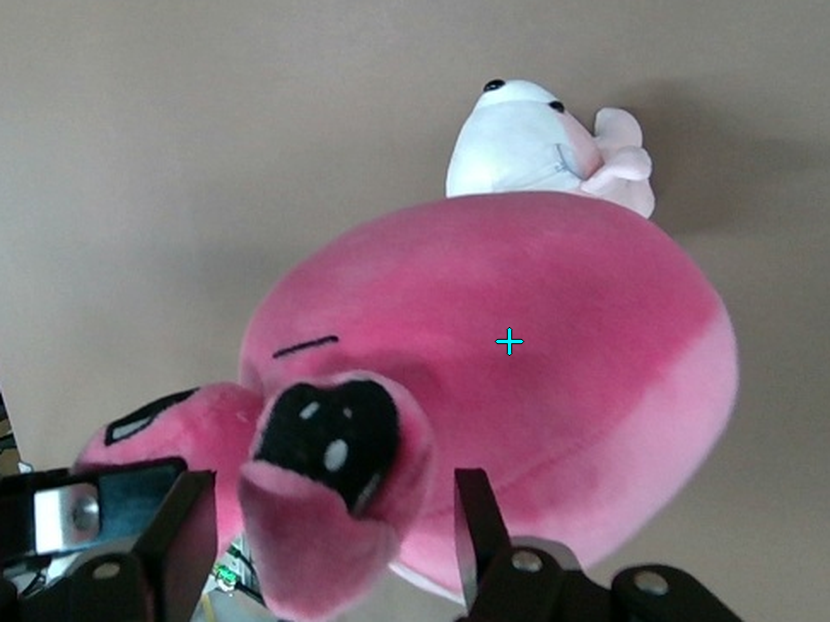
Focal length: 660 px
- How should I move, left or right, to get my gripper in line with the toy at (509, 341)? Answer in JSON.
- {"answer": "right"}
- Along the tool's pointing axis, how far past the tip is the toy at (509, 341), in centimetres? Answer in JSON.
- {"answer_cm": 3.2}
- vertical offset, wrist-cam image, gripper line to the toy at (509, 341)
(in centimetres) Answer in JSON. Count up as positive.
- {"up_cm": 3.2}
